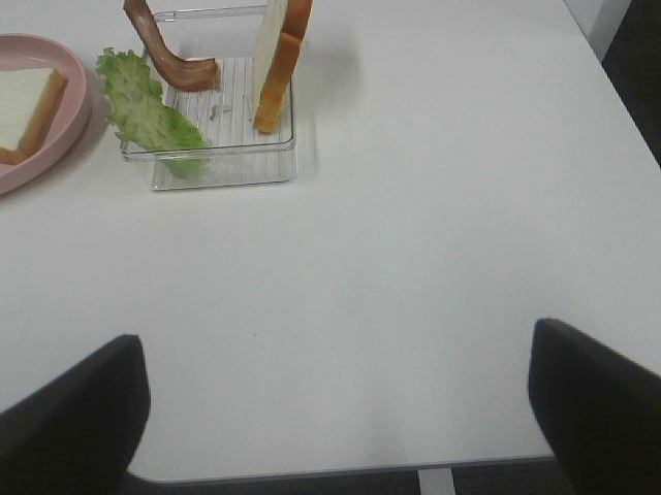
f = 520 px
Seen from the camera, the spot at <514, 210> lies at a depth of 40 centimetres.
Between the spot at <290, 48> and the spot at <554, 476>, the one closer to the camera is the spot at <554, 476>.
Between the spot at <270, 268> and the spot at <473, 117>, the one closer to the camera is the spot at <270, 268>.
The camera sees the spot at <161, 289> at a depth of 37 centimetres.
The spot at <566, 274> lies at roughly 37 centimetres from the camera.
